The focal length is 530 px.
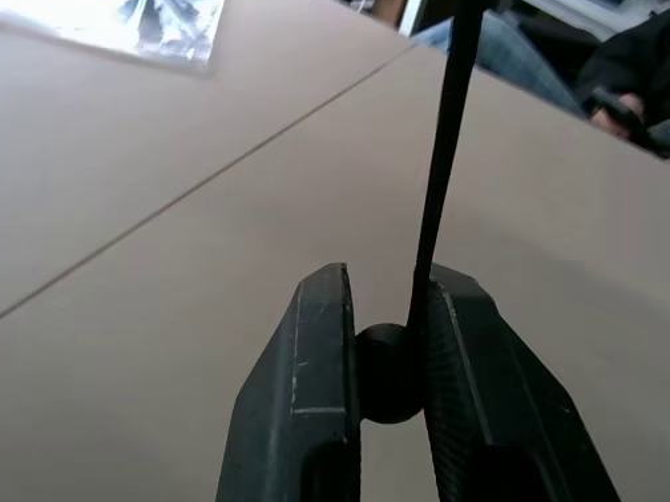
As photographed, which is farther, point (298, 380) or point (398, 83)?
point (398, 83)

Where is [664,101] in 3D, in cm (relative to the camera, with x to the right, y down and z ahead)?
(51.7, -23.6, 81.5)

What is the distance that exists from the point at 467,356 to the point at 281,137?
31.5 cm

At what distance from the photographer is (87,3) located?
411 mm

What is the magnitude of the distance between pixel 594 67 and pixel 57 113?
2.579 ft

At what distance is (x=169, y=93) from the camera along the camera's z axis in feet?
1.190

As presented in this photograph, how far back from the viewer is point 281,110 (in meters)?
0.391

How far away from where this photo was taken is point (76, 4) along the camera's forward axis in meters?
0.405

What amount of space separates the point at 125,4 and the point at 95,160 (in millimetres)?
209

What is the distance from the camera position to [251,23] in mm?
488

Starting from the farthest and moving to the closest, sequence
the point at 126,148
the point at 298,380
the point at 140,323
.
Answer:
the point at 126,148
the point at 140,323
the point at 298,380

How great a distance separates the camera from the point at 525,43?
2.211ft

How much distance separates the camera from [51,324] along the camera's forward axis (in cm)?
21.4

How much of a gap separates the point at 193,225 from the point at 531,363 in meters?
0.233

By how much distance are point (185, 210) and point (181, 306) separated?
66 mm

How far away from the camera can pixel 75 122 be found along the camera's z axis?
31.1cm

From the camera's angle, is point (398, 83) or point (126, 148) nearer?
point (126, 148)

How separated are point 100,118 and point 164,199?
3.24 inches

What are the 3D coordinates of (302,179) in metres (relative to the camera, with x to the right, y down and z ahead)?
(-0.021, -0.046, 0.336)

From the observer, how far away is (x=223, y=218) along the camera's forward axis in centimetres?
28.9

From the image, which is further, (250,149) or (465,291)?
(250,149)

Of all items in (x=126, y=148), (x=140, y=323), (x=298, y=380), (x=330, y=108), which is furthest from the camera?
(x=330, y=108)

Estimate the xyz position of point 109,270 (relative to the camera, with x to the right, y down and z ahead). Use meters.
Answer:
(-0.104, 0.009, 0.242)
